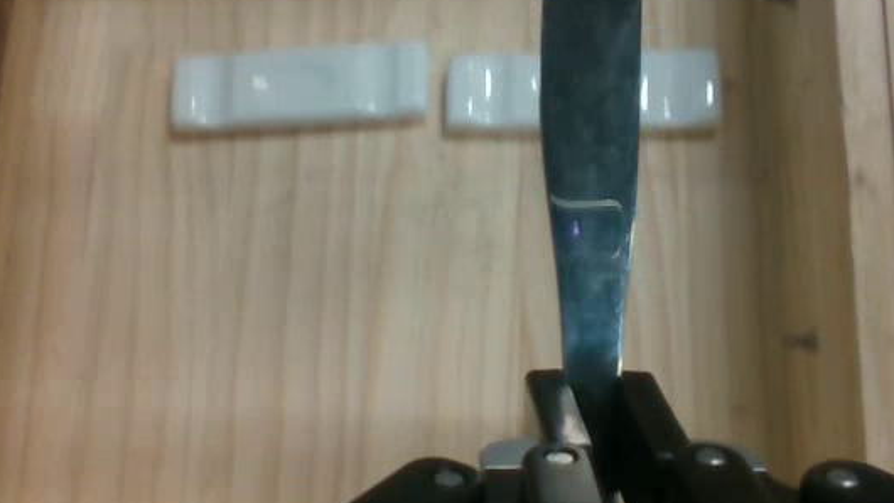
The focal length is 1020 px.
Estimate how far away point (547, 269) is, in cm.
41.9
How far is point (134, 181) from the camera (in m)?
0.45
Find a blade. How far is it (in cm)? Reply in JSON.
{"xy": [594, 144], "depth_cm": 16.7}
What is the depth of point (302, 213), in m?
0.44
